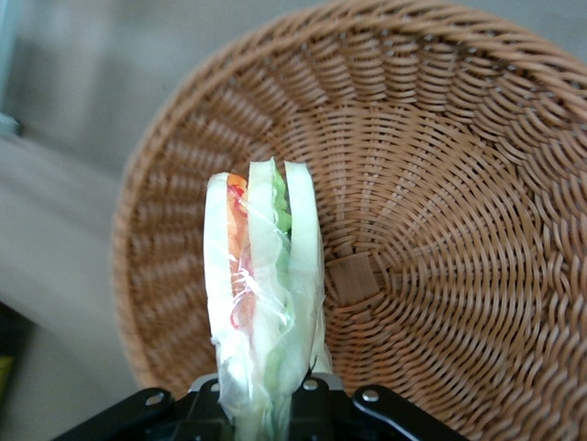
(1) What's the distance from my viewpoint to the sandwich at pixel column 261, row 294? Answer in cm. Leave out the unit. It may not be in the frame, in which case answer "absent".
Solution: 12.6
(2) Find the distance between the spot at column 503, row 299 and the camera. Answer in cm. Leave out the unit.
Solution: 20.7
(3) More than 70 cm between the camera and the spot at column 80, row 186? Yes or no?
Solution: No.
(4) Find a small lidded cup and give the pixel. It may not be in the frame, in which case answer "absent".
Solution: absent
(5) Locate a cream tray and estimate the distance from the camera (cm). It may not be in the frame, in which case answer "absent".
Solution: absent
